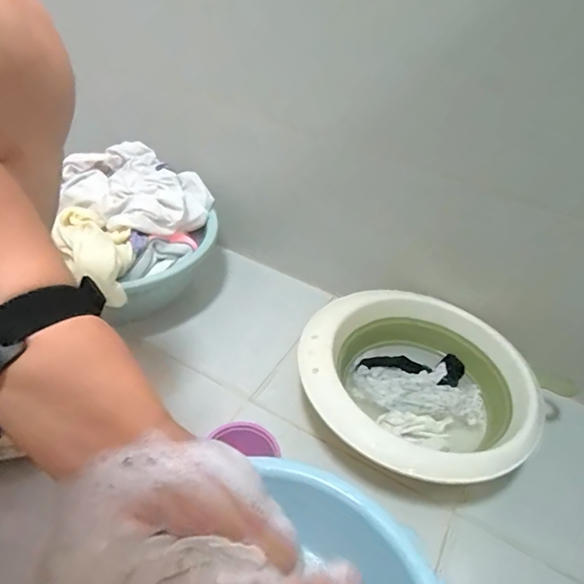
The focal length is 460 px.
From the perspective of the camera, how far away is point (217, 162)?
2.772ft

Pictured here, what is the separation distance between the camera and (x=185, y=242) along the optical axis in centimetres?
71.8

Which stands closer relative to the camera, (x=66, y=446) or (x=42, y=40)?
(x=66, y=446)

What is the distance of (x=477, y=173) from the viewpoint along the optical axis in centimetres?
56.7

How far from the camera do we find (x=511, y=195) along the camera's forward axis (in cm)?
57.0

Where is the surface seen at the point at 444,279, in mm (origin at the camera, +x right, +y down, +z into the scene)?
(262, -22, 792)

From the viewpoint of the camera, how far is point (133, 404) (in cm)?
22.6

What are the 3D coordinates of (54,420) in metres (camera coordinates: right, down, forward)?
(-0.112, 0.061, 0.219)

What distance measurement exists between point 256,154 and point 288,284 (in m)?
0.246

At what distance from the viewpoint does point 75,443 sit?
0.719 feet

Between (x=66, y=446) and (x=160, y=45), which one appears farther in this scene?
(x=160, y=45)

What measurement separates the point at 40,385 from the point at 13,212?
95mm

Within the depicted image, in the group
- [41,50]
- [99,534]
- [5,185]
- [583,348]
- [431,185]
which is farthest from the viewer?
[583,348]

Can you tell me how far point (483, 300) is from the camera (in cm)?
78.1

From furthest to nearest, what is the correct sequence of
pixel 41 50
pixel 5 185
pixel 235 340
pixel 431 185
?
1. pixel 235 340
2. pixel 431 185
3. pixel 41 50
4. pixel 5 185

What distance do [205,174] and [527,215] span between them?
556 mm

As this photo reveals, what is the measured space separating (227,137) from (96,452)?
67.3 cm

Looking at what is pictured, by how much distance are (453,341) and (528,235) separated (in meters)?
0.181

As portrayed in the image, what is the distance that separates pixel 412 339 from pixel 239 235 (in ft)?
1.268

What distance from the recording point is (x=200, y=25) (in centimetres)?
66.8

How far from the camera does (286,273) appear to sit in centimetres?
87.7

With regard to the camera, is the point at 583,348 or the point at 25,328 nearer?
the point at 25,328

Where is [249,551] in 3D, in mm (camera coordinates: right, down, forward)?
(-21, 126, 225)
